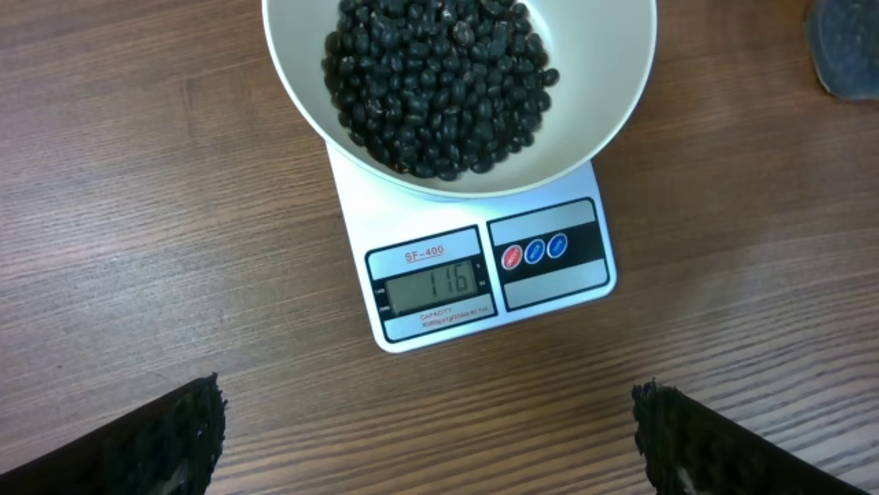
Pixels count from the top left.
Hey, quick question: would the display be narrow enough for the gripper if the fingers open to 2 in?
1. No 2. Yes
2
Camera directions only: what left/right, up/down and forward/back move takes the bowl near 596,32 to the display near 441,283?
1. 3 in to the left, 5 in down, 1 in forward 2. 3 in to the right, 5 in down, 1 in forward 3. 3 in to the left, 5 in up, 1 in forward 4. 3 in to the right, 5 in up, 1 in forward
1
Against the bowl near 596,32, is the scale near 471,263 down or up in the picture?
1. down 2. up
1
